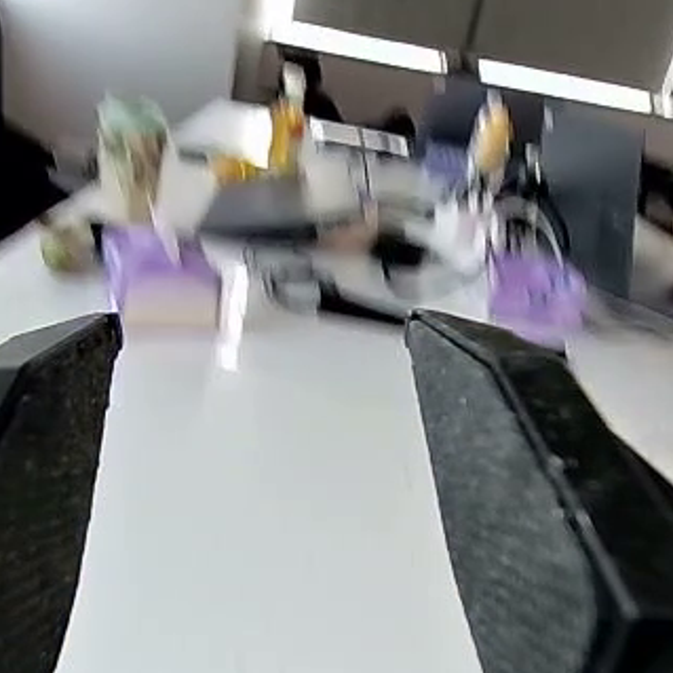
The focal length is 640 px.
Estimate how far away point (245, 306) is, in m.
0.677
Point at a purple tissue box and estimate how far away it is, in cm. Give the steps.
Pixel: (157, 290)
Edges: (107, 275), (221, 278)
Size in the image = √((221 - 107)² + (278 - 275)²) = 114 px
Actual size ≈ 10.5 cm
Distance = focal length · actual size / size in the image = 640 · 10.5 / 114 = 58.9 cm
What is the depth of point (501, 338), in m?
0.079
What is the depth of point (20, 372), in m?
0.072
